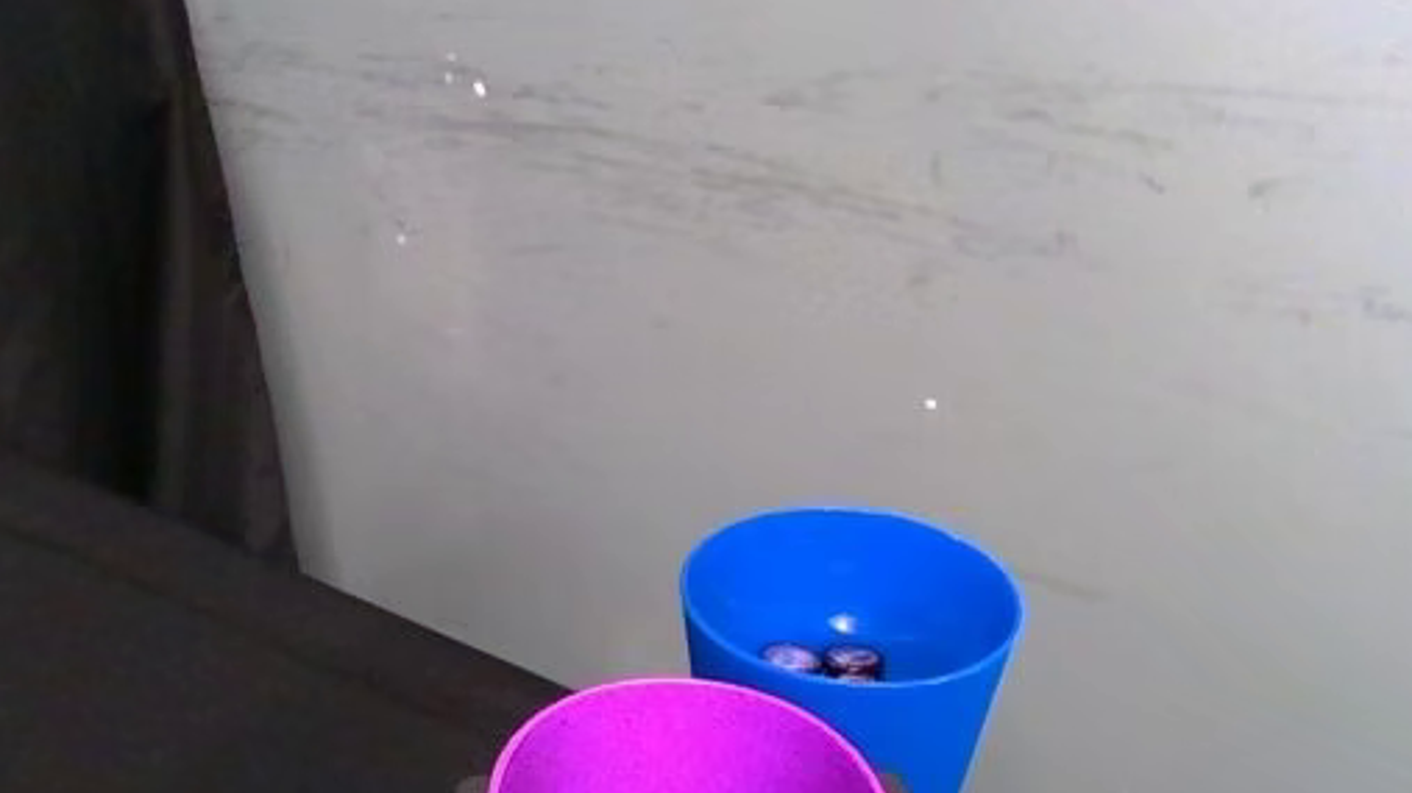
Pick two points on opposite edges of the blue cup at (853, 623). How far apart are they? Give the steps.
Actual size ≈ 6.3 cm
Opposite edges: (723, 528), (984, 718)
Apparent size = √((984 - 723)² + (718 - 528)²) = 323 px
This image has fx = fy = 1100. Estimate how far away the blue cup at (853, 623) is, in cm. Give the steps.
Distance = focal length × actual size / apparent size = 1100 × 6.3 / 323 = 21.5 cm
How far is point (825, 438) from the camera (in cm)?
65.6
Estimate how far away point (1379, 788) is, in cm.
54.3
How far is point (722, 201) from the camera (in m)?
0.633
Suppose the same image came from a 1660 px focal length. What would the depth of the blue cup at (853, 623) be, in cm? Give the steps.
Distance = focal length × actual size / apparent size = 1660 × 6.3 / 323 = 32.4 cm
